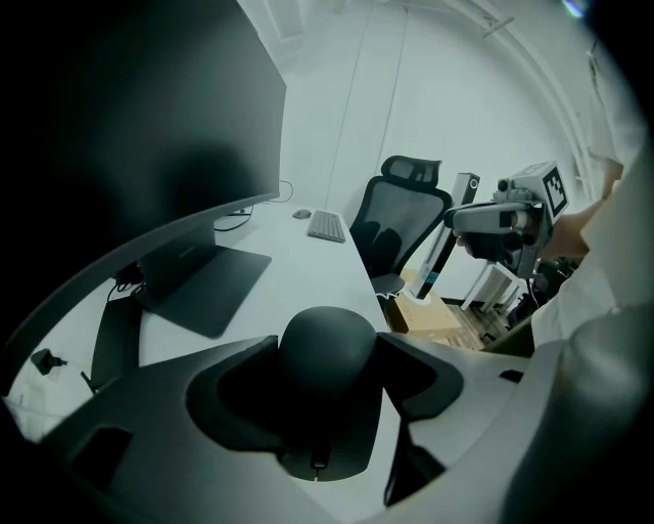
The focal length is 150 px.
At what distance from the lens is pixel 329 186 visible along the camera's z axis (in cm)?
105.1

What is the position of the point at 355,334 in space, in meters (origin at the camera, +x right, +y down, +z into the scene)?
(0.018, 0.051, 0.100)

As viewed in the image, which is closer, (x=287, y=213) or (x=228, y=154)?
(x=228, y=154)

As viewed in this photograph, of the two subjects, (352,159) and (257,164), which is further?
(352,159)

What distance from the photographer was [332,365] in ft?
0.272

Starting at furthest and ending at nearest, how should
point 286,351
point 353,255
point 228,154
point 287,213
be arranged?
point 287,213
point 353,255
point 228,154
point 286,351

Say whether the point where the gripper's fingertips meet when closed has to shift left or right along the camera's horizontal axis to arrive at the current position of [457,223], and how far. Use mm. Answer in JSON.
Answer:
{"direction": "right", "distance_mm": 145}

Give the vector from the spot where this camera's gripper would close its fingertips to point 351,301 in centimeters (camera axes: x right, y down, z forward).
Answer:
(3.4, 2.6, 18.0)

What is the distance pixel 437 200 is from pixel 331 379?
79.5cm

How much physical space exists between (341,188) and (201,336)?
3.702 feet

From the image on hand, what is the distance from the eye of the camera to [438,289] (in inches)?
58.71

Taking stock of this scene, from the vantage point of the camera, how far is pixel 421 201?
26.18 inches

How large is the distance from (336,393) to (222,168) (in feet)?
0.863

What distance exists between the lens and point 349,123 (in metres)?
0.854

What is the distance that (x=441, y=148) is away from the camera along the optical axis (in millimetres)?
903

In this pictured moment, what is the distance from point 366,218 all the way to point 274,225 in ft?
1.971

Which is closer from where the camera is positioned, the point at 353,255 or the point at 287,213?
the point at 353,255

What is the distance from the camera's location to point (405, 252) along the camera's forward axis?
70.5 centimetres

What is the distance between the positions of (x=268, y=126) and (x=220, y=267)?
0.308m

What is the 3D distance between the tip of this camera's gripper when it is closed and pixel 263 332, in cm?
12.9

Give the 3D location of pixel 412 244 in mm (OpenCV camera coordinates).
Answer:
(396, -76, 681)

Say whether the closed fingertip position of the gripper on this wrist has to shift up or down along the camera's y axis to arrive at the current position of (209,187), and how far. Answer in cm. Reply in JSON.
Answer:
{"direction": "up", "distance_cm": 14.0}

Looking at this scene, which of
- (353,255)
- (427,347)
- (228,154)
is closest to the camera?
(427,347)

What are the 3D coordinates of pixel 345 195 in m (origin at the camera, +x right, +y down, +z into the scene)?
(0.124, -0.472, 1.084)

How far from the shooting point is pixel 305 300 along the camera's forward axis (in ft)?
0.858

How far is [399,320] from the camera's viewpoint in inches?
33.11

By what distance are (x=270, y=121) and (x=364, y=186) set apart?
920mm
